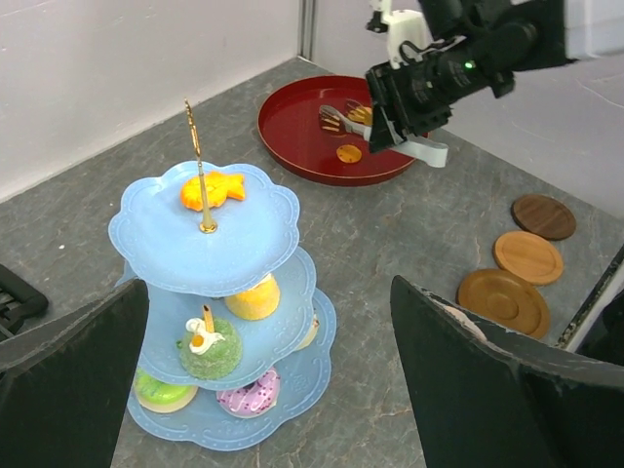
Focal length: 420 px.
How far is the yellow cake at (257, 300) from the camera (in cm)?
41.1
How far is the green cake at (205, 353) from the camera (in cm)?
36.0
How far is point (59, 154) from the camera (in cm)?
70.5
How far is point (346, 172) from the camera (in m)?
0.688
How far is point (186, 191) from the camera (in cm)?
36.3
